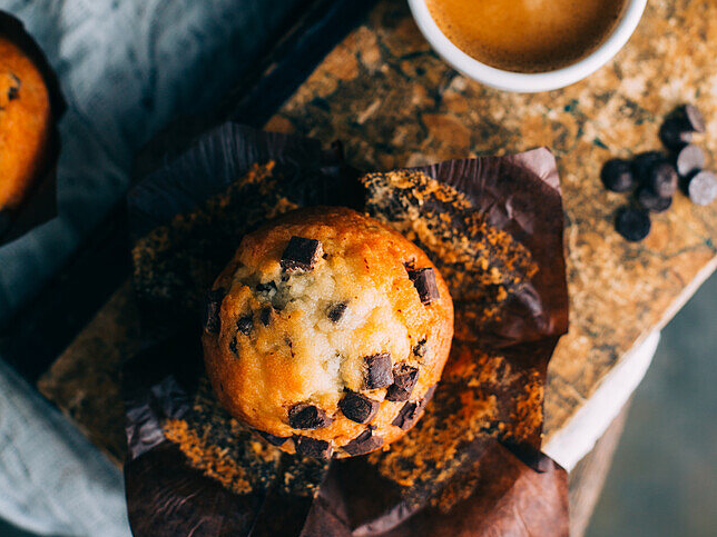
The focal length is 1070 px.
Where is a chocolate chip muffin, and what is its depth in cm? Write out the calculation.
Position in the image: (326, 332)
Endpoints: (273, 443), (380, 225)
Size in pixels = sqrt((380 - 273)^2 + (443 - 225)^2) = 243 px
Real size: about 6.6 cm
Distance from the camera = focal length * real size / size in pixels = 1070 * 6.6 / 243 = 29.1 cm
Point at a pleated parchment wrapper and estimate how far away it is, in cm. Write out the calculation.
Position in the image: (462, 428)
Endpoints: (139, 302), (566, 476)
Size in pixels = sqrt((566 - 139)^2 + (476 - 302)^2) = 461 px
Real size: about 13.7 cm
Distance from the camera = focal length * real size / size in pixels = 1070 * 13.7 / 461 = 31.8 cm
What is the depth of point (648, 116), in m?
0.35
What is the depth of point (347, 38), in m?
0.35
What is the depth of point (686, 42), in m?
0.35
